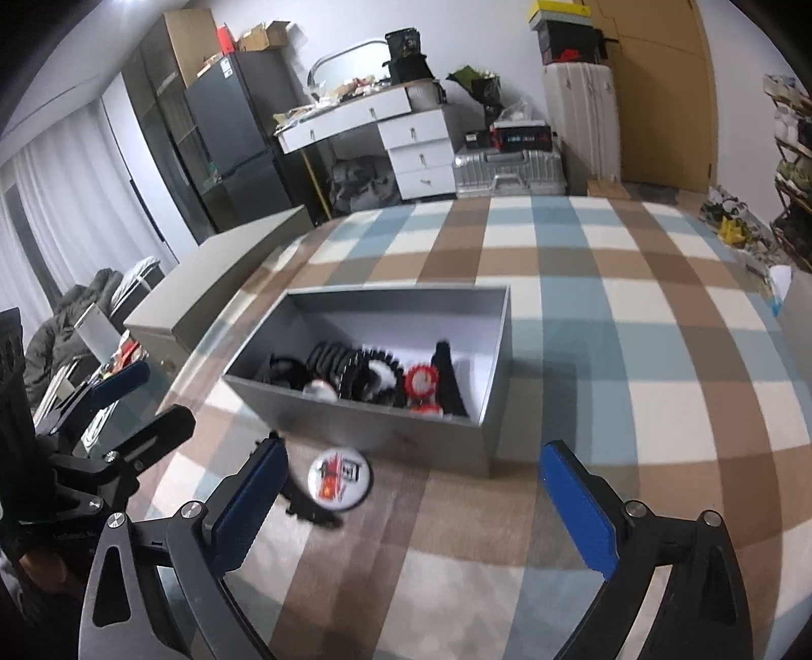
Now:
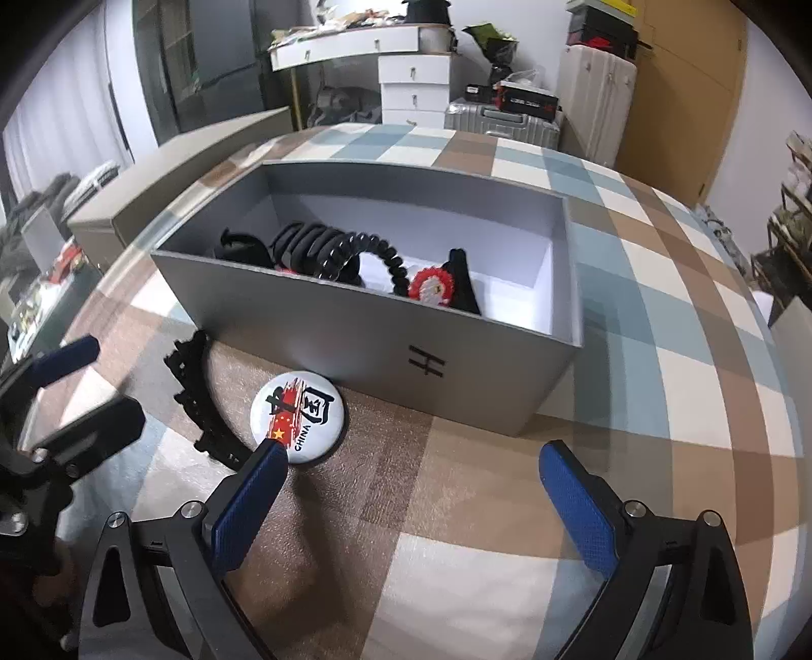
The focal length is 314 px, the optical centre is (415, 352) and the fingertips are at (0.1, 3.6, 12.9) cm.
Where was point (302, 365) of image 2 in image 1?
[340, 444]
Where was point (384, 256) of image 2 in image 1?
[385, 361]
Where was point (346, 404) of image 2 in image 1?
[371, 467]
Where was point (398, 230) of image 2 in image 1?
[398, 332]
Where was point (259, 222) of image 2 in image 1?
[295, 339]
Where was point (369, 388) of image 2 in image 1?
[385, 456]
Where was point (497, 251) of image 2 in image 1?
[473, 336]
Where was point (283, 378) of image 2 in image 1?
[327, 453]
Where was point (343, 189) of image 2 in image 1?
[350, 309]
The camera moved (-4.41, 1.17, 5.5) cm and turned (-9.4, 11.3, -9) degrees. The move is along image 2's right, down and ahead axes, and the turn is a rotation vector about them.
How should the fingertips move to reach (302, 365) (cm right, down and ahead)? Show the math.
In image 1: (340, 444)
Lens distortion: small
Corrected for the turn = (340, 444) rotated by (9.4, -11.3, 9) degrees = (264, 377)
Parallax in x = 264 - 302 = -38 px
Pixels from centre = 264 - 415 = -151 px
Depth = (focal length * move right - pixels from centre * move ahead) / parallax = (314 * (-4.41) - (-151) * 5.5) / (-38) = (-1384.74 - (-830.5)) / (-38) = -554.24 / (-38) = 14.6 cm
Right of the camera ≈ -5.5 cm
Down from the camera ≈ 0.6 cm
Offset = (right, down, depth) - fingertips = (-5.5, 0.6, 14.6) - (0.1, 3.6, 12.9) = (-5.6, -3.0, 1.7) cm
Would closing now pinch that exact spot? no
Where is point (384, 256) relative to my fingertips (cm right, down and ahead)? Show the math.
In image 1: (385, 361)
Lens distortion: small
Corrected for the turn = (385, 361) rotated by (9.4, -11.3, 9) degrees = (323, 298)
Parallax in x = 323 - 384 = -61 px
Pixels from centre = 323 - 415 = -92 px
Depth = (focal length * move right - pixels from centre * move ahead) / parallax = (314 * (-4.41) - (-92) * 5.5) / (-61) = (-1384.74 - (-506)) / (-61) = -878.74 / (-61) = 14.4 cm
Right of the camera ≈ -1.5 cm
Down from the camera ≈ -4.5 cm
Offset = (right, down, depth) - fingertips = (-1.5, -4.5, 14.4) - (0.1, 3.6, 12.9) = (-1.6, -8.1, 1.5) cm
Would closing now pinch that exact spot? no
